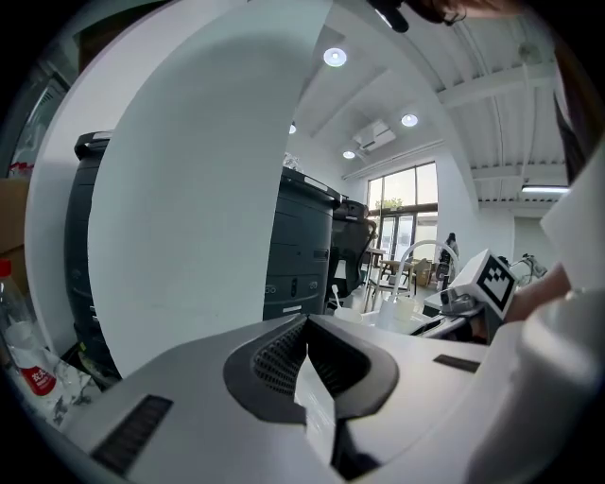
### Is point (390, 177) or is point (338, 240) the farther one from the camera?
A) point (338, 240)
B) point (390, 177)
B

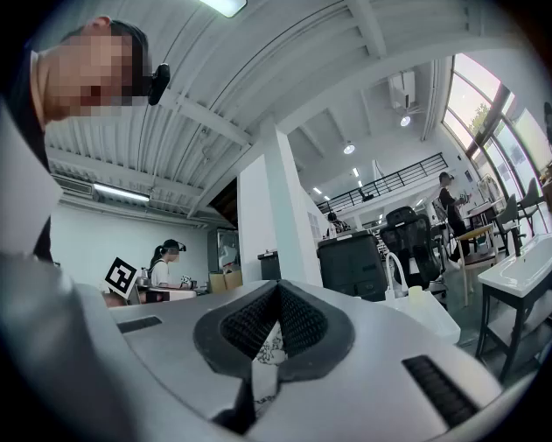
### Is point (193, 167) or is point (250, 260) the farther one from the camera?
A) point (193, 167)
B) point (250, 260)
A

